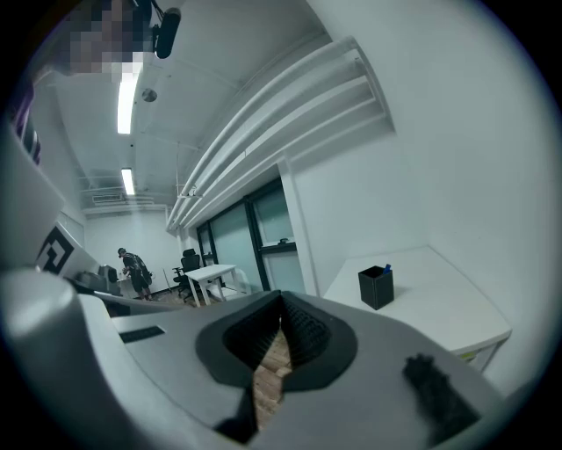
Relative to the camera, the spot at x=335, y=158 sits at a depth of 37.5 inches.
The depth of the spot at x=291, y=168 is 47.9 inches.
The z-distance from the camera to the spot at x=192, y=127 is 72.9 inches.
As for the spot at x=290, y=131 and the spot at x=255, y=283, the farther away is the spot at x=255, y=283.
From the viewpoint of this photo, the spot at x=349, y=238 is 37.6 inches away.
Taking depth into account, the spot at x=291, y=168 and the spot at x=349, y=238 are 32.3 inches apart.
